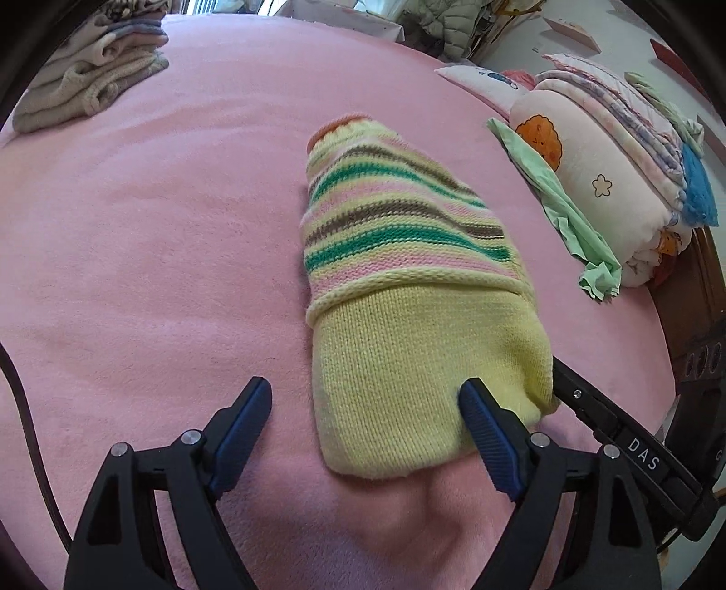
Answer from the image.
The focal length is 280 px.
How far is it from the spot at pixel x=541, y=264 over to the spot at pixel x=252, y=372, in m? 0.371 m
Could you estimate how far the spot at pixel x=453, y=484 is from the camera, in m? 0.138 m
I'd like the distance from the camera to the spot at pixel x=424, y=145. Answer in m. 0.337 m
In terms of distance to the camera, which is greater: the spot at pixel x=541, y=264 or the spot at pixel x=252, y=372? The spot at pixel x=541, y=264
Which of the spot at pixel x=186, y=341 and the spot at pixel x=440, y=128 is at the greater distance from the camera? The spot at pixel x=440, y=128
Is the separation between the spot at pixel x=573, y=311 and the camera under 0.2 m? No
